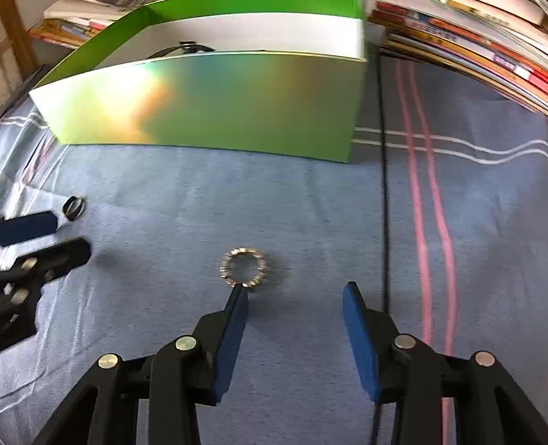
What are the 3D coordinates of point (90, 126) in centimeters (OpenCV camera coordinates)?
(-15.6, -7.8, 18.5)

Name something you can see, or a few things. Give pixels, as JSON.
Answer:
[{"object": "studded silver ring", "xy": [243, 268]}, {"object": "black cable", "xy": [385, 207]}]

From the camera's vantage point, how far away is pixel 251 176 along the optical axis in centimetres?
17.1

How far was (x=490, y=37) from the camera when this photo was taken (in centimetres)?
15.7

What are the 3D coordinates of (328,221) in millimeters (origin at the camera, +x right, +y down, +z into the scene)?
(30, -1, 150)

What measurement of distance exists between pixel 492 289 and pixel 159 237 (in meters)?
0.19

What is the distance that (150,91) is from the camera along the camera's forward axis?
0.480 ft

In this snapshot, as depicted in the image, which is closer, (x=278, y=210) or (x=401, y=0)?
(x=278, y=210)

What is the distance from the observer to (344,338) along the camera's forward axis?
0.381 feet

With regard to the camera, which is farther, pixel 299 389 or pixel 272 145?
pixel 272 145

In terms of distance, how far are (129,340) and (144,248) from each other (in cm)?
5.4

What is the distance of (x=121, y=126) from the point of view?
18.0cm

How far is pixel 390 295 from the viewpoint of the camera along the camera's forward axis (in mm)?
123

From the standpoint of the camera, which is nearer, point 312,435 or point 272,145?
point 312,435

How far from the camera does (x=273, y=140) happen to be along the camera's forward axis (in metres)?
0.17

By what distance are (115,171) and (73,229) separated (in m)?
0.06

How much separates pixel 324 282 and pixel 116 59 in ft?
1.08

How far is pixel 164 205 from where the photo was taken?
0.17 meters
